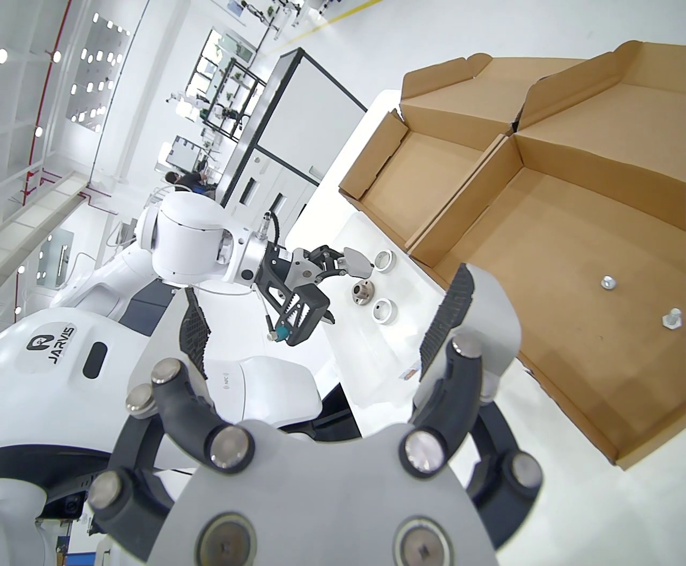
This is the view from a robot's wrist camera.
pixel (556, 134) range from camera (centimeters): 29
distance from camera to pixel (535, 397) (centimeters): 28
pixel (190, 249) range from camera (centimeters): 30
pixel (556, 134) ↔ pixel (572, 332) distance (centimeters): 24
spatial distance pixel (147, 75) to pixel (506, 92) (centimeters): 643
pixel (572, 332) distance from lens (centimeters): 26
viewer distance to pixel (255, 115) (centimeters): 105
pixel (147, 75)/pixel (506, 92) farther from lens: pixel (147, 75)
